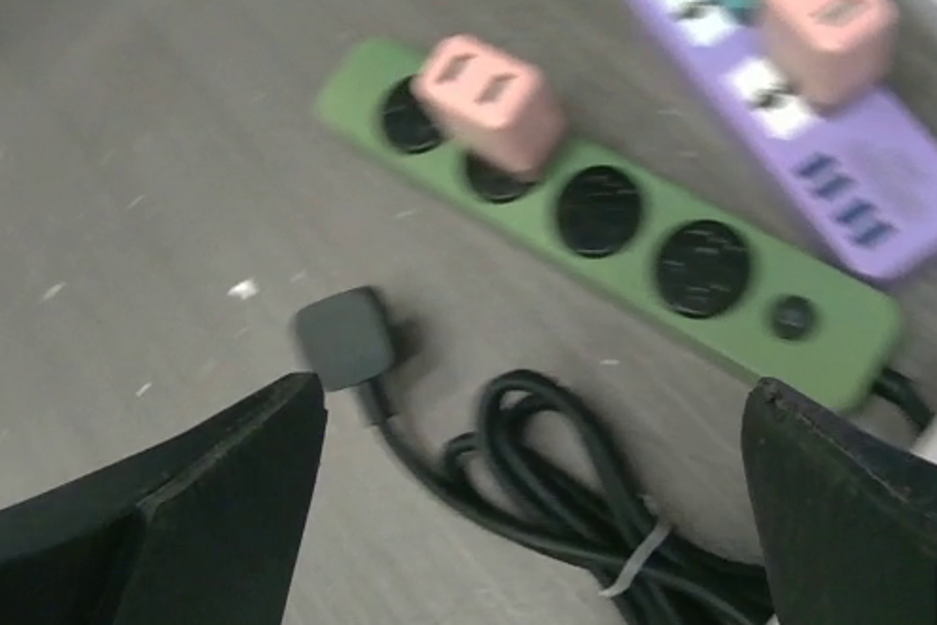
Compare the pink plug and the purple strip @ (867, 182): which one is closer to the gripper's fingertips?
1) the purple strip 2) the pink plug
2
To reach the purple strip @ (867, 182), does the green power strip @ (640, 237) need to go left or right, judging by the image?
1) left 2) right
2
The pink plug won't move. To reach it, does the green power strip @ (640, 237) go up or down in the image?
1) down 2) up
2
